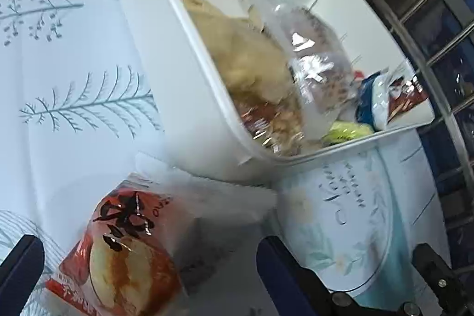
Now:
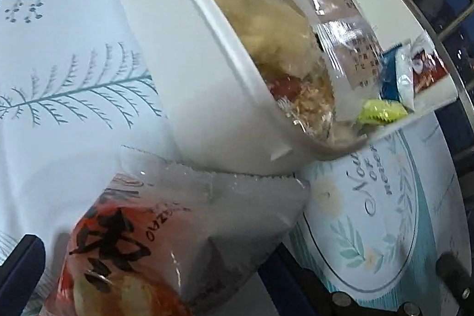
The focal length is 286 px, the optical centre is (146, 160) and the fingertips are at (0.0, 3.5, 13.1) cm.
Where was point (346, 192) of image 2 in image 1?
[317, 202]
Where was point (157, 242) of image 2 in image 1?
[159, 219]
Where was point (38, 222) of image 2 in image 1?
[55, 211]
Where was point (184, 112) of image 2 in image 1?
[176, 128]
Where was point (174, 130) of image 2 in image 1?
[168, 142]
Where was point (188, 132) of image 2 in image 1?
[178, 143]
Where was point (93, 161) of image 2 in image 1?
[101, 164]
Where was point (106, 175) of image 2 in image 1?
[115, 175]
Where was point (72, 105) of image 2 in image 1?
[86, 116]
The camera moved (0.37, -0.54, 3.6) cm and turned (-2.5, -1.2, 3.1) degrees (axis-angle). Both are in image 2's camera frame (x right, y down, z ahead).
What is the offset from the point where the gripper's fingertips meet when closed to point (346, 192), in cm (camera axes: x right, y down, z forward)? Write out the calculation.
Match in image 1: (317, 202)
Lens distortion: too large to triangulate
Estimated depth ≈ 18.4 cm
Right of the camera ≈ 15.7 cm
Down from the camera ≈ 2.5 cm
From the fingertips = (right, down, depth) − fingertips = (15.7, 2.5, 18.4) − (0.0, 3.5, 13.1) = (15.7, -1.0, 5.3) cm
Between the fingers? no
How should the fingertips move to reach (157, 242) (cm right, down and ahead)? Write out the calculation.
Match in image 1: (159, 219)
Lens distortion: small
Corrected for the turn = (159, 219) rotated by (2.5, 1.2, -3.1) degrees = (168, 205)
Parallax in y = 205 − 242 = -37 px
Pixels from centre = 205 − 160 = 45 px
Depth = (focal length × move down − pixels from centre × move ahead) ÷ parallax = (286 × (-0.54) − 45 × 3.6) ÷ (-37) = (-154.44 − 162) ÷ (-37) = -316.44 ÷ (-37) = 8.6 cm
Right of the camera = (x − centre x) × depth ÷ focal length = (157 − 146) × 8.6 ÷ 286 = 0.3 cm
Down from the camera = (y − centre y) × depth ÷ focal length = (242 − 160) × 8.6 ÷ 286 = 2.5 cm
From the fingertips = (right, down, depth) − fingertips = (0.3, 2.5, 8.6) − (0.0, 3.5, 13.1) = (0.3, -1.0, -4.5) cm
Between the fingers? no
